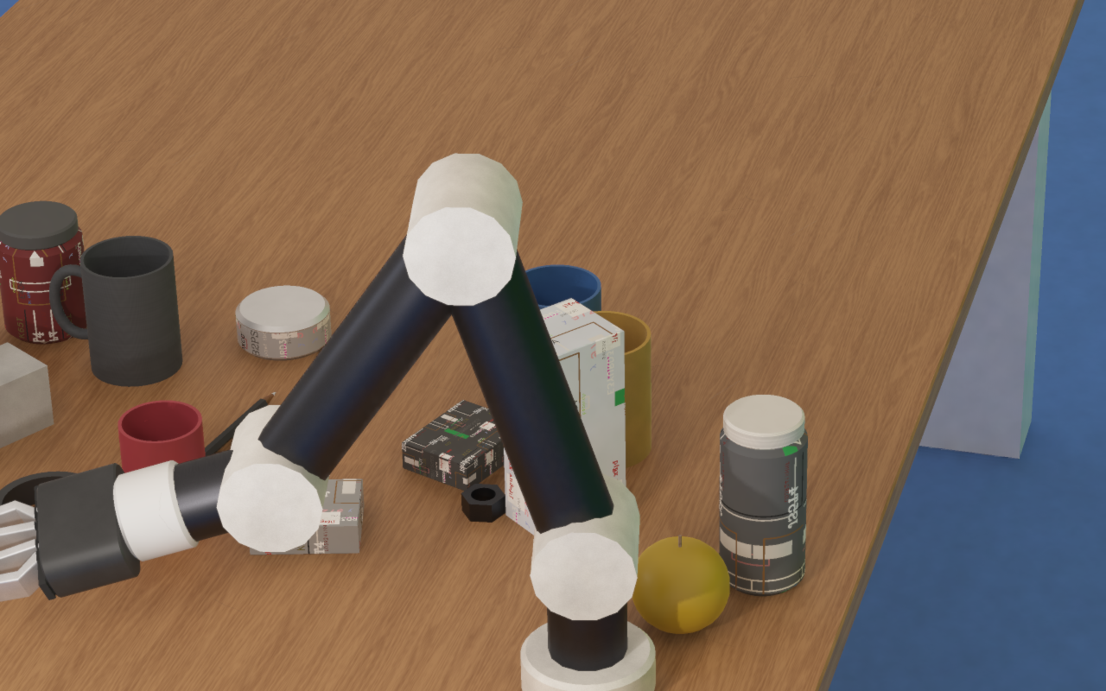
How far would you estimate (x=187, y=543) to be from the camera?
237.5 cm

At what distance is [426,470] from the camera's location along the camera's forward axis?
106.22 inches

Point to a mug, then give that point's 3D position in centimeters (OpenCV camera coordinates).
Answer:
(126, 310), at (-37.2, -3.1, 280.8)

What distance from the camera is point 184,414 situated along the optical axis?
2629mm

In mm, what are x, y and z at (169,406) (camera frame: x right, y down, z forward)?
(-314, 50, 2631)

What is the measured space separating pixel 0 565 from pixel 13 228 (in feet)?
1.819

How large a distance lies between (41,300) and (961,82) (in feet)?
3.396

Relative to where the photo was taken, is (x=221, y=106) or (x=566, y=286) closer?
(x=566, y=286)

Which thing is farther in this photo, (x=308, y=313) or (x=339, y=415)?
(x=308, y=313)

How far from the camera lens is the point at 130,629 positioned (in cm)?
251.4

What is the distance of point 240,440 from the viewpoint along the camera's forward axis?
7.794 feet

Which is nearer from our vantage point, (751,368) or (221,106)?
(751,368)

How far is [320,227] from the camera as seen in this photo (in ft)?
10.192

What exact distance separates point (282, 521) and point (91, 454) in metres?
0.441

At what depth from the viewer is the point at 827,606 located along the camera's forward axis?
2.522m

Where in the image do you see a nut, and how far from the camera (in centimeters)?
(483, 503), 263.3 centimeters

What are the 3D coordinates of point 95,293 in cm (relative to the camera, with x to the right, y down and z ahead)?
(-40.0, -4.6, 280.9)

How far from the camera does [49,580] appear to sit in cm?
236.7

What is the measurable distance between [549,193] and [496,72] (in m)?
0.295
